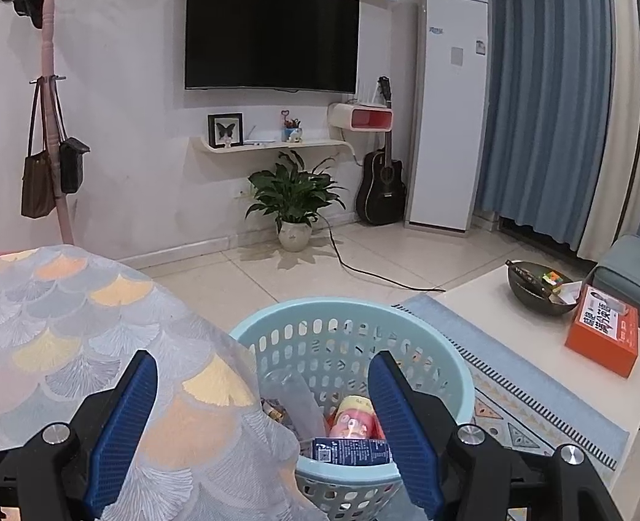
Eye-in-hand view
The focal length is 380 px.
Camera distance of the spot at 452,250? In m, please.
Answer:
2.37 meters.
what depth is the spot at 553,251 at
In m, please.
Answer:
2.43 meters.
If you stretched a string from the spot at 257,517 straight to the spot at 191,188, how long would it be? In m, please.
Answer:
1.87 meters.
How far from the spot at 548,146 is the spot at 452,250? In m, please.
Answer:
1.04 meters.
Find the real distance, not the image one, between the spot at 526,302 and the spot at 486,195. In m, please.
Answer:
1.89 meters.
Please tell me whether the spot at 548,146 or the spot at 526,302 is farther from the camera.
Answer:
The spot at 548,146.
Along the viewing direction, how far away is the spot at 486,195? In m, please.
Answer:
2.65 meters.
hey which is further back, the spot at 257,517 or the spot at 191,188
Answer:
The spot at 191,188.
